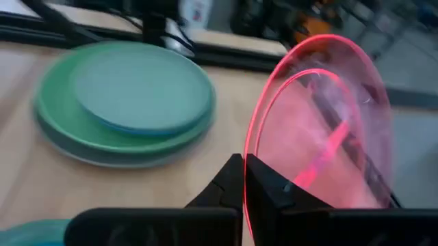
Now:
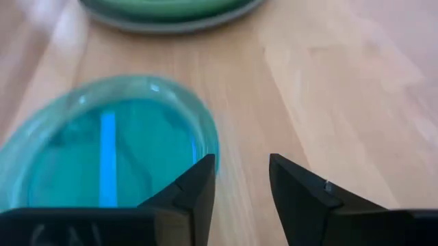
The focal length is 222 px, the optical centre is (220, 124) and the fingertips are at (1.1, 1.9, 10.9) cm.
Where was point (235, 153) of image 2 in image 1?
out of view
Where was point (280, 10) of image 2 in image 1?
[215, 148]
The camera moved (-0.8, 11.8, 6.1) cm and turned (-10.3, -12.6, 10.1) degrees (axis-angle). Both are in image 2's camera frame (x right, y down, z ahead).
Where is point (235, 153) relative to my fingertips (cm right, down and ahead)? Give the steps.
Same point in image 1: out of view, so can't triangulate
Depth by eye ≈ 16.4 cm
Right of the camera = (x - centre x) × depth / focal length = (235 - 220) × 16.4 / 222 = 1.1 cm
Down from the camera = (y - centre y) × depth / focal length = (153 - 124) × 16.4 / 222 = 2.1 cm
Offset = (right, down, depth) - fingertips = (1.1, 2.1, 16.4) - (1.1, 1.9, 10.9) = (0.0, 0.2, 5.5) cm
Between the fingers? no
